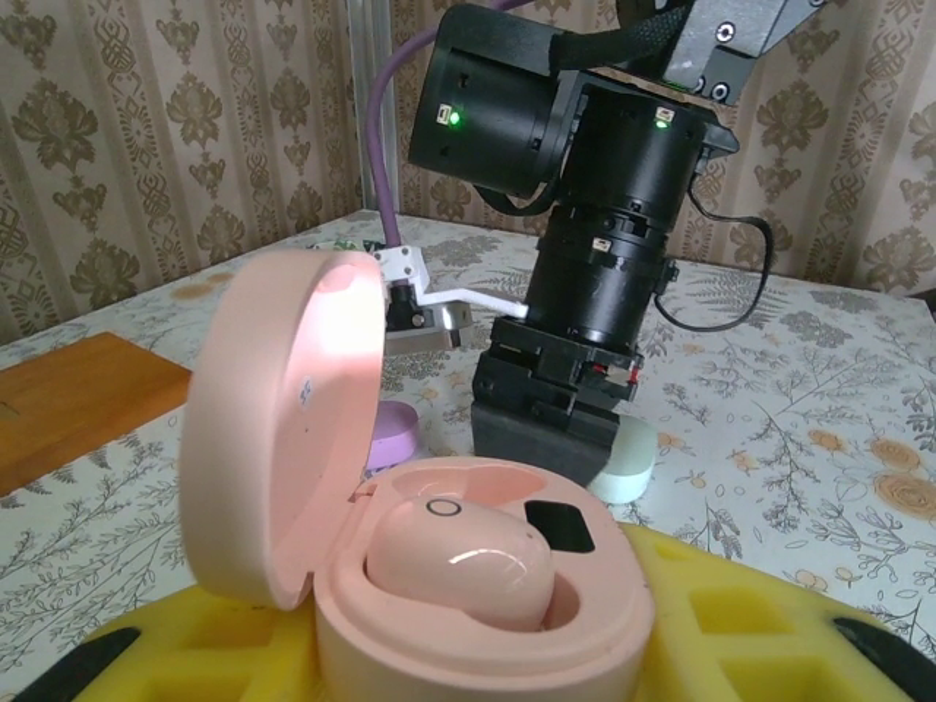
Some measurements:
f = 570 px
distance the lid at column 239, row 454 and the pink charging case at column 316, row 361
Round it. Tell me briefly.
Roughly 0.03 metres in a straight line.
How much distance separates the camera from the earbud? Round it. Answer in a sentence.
The camera is 0.06 metres from the earbud.
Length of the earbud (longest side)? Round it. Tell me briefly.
Around 0.02 metres, longest side.
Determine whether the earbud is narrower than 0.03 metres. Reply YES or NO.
YES
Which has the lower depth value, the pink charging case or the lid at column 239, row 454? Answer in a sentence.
I'd say the lid.
